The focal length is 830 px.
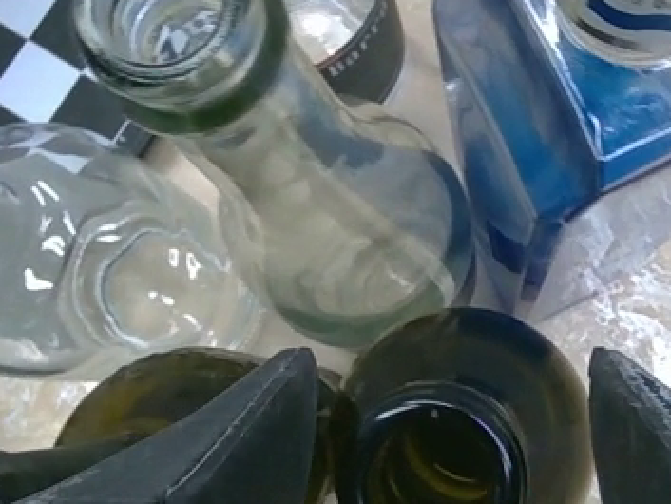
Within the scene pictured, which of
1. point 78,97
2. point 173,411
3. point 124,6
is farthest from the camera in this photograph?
point 78,97

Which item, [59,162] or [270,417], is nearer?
[270,417]

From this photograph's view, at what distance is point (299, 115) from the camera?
152mm

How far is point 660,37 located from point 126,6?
0.080 m

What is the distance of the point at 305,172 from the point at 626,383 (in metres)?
0.085

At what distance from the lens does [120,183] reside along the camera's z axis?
296 millimetres

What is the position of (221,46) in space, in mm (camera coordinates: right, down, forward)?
(-16, -31, 127)

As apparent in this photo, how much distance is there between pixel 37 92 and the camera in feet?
1.466

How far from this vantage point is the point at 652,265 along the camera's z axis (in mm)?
392

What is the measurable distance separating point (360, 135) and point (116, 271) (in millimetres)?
126

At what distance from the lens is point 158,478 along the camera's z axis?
8.6 cm

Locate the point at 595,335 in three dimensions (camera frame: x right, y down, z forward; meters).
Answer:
(0.128, 0.041, 0.391)

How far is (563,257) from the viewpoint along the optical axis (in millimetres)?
199

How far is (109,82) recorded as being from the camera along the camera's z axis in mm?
131

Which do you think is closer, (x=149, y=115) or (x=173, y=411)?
(x=149, y=115)

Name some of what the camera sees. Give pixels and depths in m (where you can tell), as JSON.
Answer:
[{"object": "wine bottle", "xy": [457, 482]}, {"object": "square blue bottle", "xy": [626, 122], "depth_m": 0.133}]

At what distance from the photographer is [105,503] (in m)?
0.080

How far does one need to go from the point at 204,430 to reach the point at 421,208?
0.484 feet
